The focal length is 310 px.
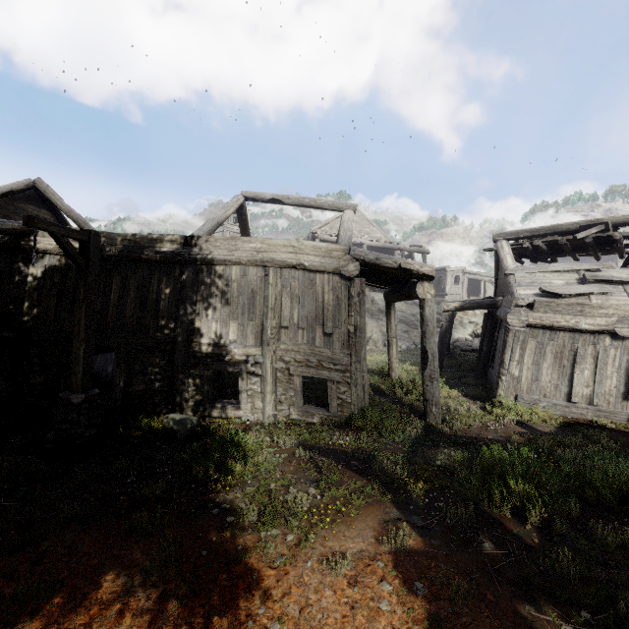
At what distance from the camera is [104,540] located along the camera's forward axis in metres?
4.17

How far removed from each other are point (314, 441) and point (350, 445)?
838mm

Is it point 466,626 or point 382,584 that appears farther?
point 382,584

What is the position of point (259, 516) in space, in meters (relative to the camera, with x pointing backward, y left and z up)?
(-4.46, 0.77, -2.86)

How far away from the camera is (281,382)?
8.69 metres

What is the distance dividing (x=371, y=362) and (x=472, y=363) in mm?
5495

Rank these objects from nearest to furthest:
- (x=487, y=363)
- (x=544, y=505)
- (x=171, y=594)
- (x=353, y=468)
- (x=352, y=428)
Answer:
(x=171, y=594), (x=544, y=505), (x=353, y=468), (x=352, y=428), (x=487, y=363)

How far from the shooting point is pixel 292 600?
10.8 ft

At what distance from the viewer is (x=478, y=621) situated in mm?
3090

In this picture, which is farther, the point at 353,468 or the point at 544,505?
the point at 353,468

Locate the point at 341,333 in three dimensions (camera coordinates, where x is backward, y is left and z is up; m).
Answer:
(-8.70, -0.75, -0.53)

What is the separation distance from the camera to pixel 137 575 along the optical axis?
3.56 metres

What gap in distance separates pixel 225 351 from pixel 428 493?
594cm

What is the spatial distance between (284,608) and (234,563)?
855 mm

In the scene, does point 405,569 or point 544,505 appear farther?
point 544,505

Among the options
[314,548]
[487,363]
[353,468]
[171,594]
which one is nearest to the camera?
[171,594]

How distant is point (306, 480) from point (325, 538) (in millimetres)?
1572

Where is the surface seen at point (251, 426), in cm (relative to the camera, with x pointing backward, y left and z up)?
(-830, 167, -294)

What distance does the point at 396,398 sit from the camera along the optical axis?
10.6 metres

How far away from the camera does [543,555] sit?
12.6 feet

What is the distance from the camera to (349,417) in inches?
339

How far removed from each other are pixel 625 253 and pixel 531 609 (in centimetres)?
1592

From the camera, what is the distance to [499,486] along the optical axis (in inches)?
193
